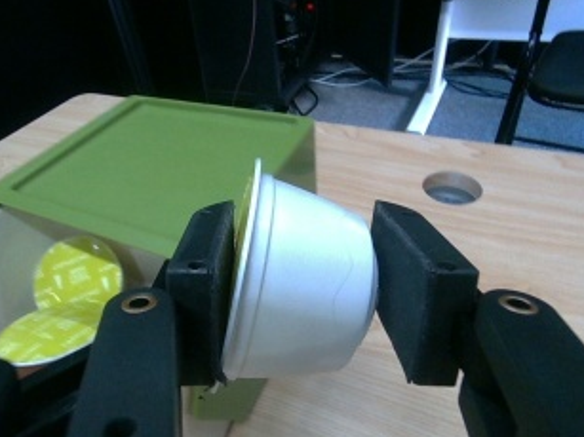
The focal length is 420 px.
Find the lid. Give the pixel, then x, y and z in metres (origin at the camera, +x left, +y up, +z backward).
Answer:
[143, 170], at (0.078, 0.025, -0.212)

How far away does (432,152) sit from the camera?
43.0 centimetres

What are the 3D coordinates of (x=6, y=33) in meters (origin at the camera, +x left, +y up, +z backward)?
(0.736, 0.479, -1.007)

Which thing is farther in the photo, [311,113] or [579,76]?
[311,113]

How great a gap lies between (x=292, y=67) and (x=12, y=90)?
1.148 meters

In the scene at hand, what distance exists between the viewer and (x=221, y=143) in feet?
0.748

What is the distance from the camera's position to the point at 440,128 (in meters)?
1.610

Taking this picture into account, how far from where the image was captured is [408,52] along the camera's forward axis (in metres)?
2.062

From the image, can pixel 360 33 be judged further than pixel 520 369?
Yes

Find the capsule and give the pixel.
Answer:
(307, 304)

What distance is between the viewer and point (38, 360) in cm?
16.8

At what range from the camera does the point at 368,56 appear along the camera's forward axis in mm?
1773

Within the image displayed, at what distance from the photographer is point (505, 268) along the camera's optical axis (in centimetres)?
30.9

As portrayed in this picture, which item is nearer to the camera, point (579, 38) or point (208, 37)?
point (579, 38)

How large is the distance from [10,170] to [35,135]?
84 mm

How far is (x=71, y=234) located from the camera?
0.775 feet

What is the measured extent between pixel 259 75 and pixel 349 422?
1.498 m

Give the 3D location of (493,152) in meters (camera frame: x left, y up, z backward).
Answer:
(-0.198, 0.065, -0.422)

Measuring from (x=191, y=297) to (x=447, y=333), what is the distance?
1.79 inches
